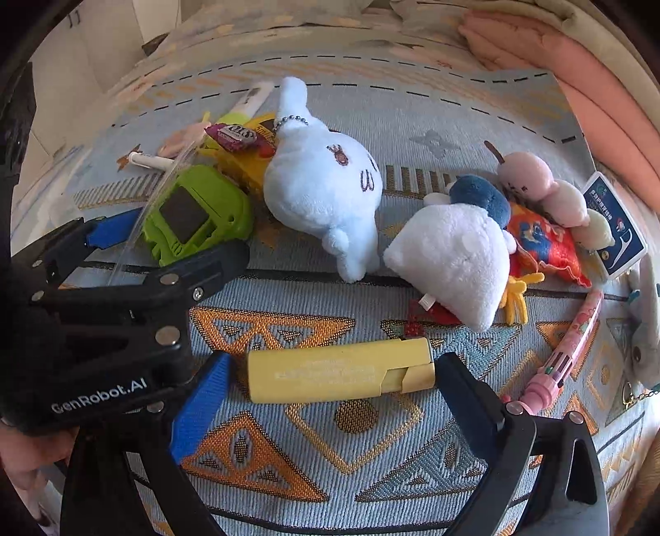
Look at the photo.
Of the point at (197, 111) and the point at (267, 286), the shallower in depth is the point at (267, 286).
Looking through the camera, the point at (284, 171) is about 9.4 cm away.
The distance separating the point at (267, 286) and the point at (239, 431) is roughly 7.4 cm.
Along the depth axis, the point at (408, 101) lies beyond the point at (117, 297) by 13.5 cm.
Measured from the camera, the point at (239, 431) is 9.8 cm away.
The estimated distance from the point at (117, 297) to the point at (478, 360) is 16.3 cm.
